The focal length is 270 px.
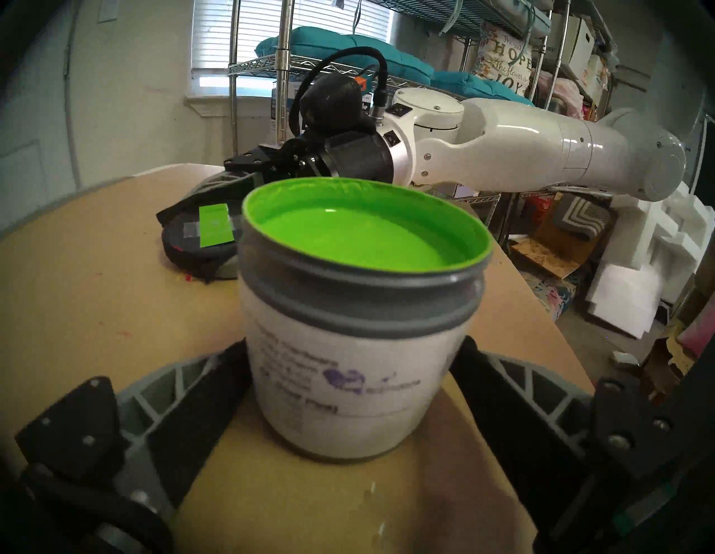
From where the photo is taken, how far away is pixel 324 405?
0.229 ft

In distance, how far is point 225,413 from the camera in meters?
0.086

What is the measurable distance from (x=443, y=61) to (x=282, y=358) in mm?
1796

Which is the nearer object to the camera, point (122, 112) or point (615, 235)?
point (122, 112)

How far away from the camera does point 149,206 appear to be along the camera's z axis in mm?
245

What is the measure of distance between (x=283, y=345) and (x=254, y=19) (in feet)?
4.058

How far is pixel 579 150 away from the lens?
0.249 meters

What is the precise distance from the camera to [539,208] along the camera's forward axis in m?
2.309

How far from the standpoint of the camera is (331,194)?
0.103 m

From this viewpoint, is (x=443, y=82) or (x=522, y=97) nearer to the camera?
(x=443, y=82)

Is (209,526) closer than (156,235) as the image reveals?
Yes

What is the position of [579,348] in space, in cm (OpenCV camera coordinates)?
(124.8, 40.7, 134.8)

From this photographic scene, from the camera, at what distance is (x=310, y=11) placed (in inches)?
34.71

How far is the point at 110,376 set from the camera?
0.095 metres

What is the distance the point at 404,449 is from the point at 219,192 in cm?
20.9

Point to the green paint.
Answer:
[364,235]

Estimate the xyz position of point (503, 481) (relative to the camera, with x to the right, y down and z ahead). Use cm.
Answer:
(5.4, 7.5, 8.5)

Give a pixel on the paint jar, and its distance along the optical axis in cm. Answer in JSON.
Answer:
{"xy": [348, 372], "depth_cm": 6.2}

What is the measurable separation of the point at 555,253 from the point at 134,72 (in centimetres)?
226.8
